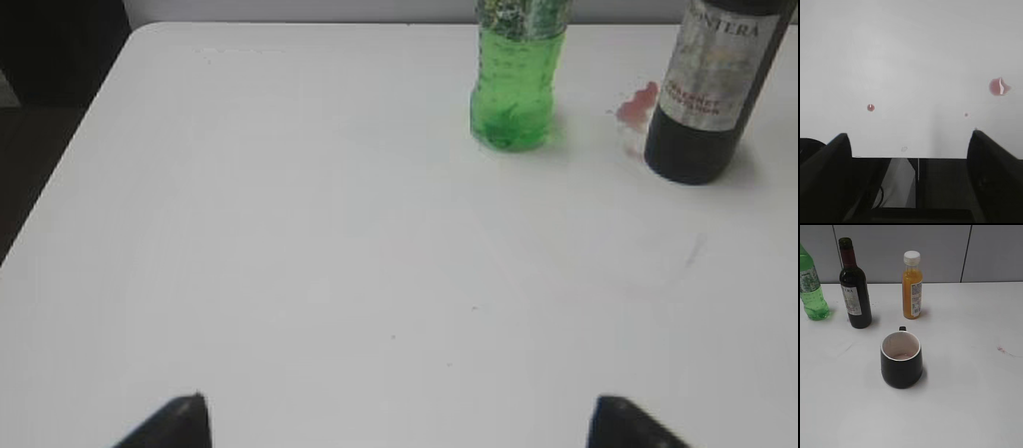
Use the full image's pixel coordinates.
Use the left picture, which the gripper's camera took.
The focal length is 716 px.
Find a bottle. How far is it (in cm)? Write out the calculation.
Pixel: (719, 62)
Endpoints: (678, 31), (769, 70)
Span in pixels = √((769 - 678)² + (70 - 31)²) = 99 px
Actual span ≈ 5.7 cm
Depth = focal length × actual span / span in pixels = 716 × 5.7 / 99 = 41.2 cm
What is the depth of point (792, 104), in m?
0.557
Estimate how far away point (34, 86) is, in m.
1.057
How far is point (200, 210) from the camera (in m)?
0.497
